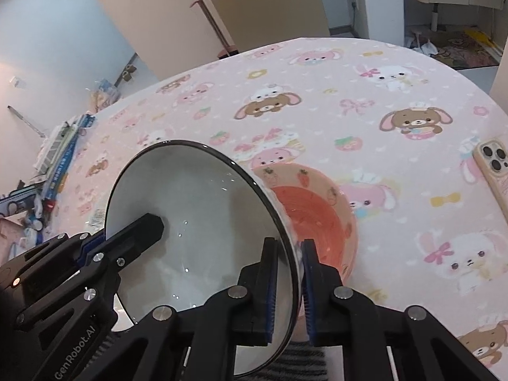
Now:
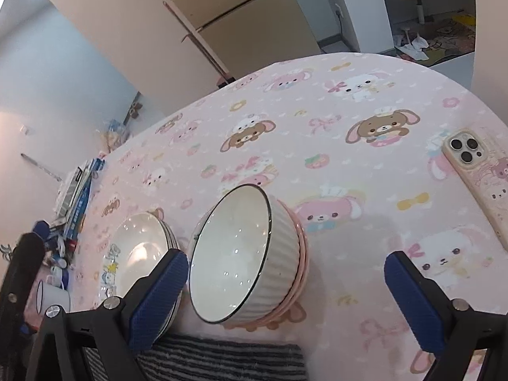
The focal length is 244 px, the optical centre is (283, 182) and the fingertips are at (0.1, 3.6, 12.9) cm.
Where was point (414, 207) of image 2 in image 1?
[447, 206]
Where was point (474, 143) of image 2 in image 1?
[502, 154]
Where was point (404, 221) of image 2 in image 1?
[437, 218]
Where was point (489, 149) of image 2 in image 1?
out of view
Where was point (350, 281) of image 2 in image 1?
[382, 274]
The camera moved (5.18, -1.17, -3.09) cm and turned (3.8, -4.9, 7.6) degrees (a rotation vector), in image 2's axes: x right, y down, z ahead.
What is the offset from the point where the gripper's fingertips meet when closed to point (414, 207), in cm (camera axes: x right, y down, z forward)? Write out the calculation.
In image 1: (447, 206)
Lens distortion: too large to triangulate
Estimated depth ≈ 21.9 cm
Right of the camera ≈ 13.2 cm
Down from the camera ≈ 2.6 cm
From the fingertips = (right, down, depth) - fingertips = (13.2, 2.6, 21.9) - (0.1, 3.6, 12.9) = (13.1, -1.0, 9.0) cm
Is that point where the fingertips would close? no
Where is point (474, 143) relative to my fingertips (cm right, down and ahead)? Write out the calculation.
In image 1: (502, 154)
Lens distortion: too large to triangulate
Estimated depth ≈ 20.3 cm
Right of the camera ≈ 20.8 cm
Down from the camera ≈ -4.2 cm
From the fingertips = (right, down, depth) - fingertips = (20.8, -4.2, 20.3) - (0.1, 3.6, 12.9) = (20.7, -7.8, 7.4) cm
Is that point where the fingertips would close? no
